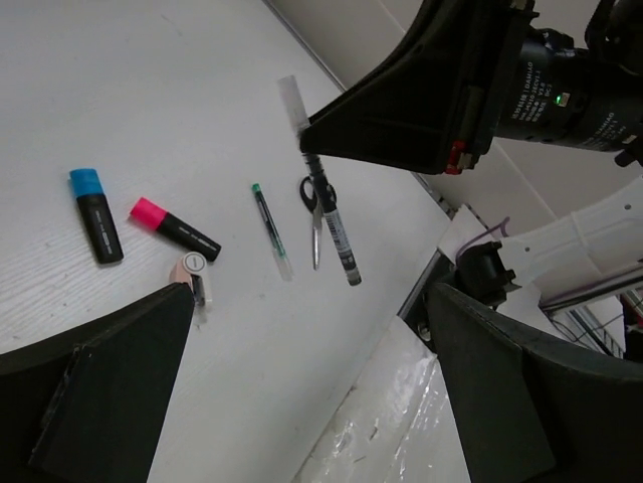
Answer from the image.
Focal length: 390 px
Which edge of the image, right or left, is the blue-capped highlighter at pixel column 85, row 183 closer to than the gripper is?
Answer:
Left.
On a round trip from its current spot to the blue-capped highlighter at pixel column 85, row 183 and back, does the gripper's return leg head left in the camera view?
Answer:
No.
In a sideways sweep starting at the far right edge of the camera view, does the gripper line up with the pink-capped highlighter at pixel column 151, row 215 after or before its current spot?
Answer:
After.
